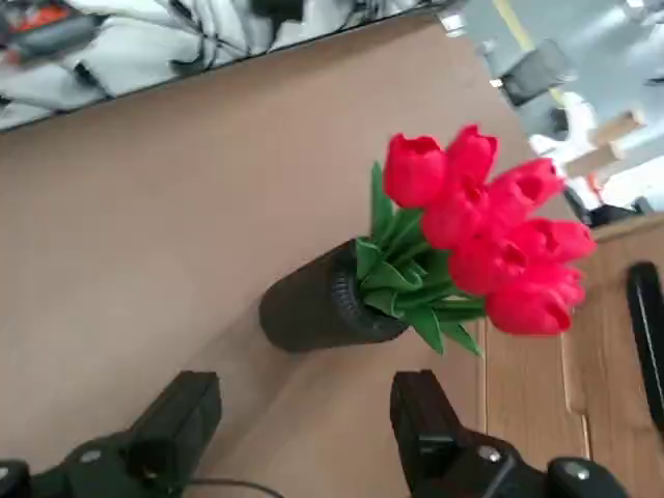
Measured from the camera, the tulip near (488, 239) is 22.4 cm away.
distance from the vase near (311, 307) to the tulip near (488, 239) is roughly 18.4 cm
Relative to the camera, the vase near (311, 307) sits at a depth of 36.2 cm.
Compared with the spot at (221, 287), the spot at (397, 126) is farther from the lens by 21.1 cm.
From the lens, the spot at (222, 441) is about 43.2 cm away.
